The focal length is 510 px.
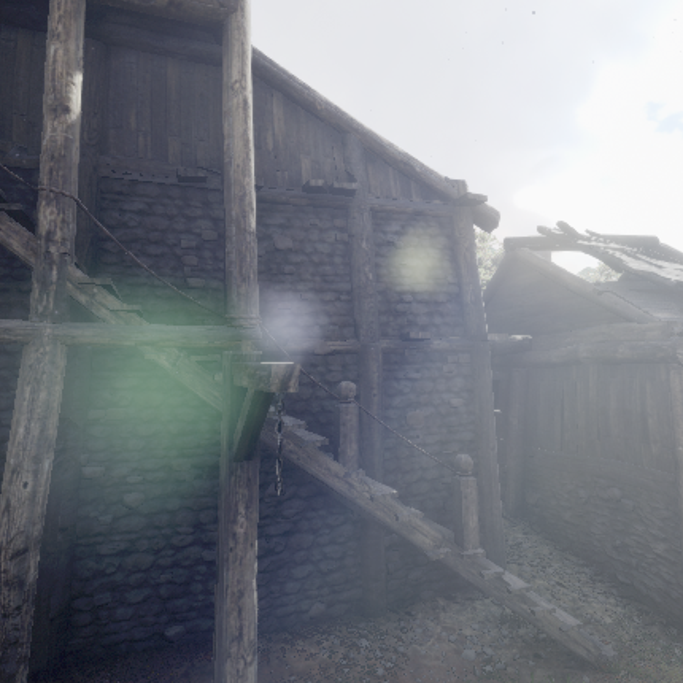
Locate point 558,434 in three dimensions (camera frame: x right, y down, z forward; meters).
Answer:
(5.23, 2.16, 12.29)

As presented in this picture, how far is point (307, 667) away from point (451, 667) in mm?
2202

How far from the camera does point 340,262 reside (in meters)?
9.82

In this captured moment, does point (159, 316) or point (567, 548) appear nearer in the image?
point (159, 316)

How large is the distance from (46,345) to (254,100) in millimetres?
6012

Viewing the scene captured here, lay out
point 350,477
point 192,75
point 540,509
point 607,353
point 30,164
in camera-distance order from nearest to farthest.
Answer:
1. point 350,477
2. point 30,164
3. point 192,75
4. point 607,353
5. point 540,509

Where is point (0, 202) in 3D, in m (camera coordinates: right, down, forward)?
(-4.40, -1.83, 6.61)

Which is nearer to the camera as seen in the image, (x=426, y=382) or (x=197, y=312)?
(x=197, y=312)

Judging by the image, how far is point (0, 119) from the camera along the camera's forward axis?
26.8 feet

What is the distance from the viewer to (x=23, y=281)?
814 cm

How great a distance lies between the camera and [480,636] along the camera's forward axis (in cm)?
898

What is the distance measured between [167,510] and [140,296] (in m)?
3.51

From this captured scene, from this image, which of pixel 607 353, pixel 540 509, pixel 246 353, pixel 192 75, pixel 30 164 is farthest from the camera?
pixel 540 509

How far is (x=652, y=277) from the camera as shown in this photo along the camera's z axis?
1098 centimetres

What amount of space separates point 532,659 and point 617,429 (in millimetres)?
4752

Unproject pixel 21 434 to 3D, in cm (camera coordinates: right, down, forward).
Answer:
(-361, 101, 605)

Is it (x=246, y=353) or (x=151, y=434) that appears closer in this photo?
(x=246, y=353)

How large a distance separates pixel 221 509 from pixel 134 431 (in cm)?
447

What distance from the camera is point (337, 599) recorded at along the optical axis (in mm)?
9334

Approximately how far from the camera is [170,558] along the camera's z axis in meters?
8.61

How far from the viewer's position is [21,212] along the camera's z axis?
6215 millimetres

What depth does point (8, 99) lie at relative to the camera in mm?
8205

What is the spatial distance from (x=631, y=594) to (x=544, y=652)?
2817 millimetres
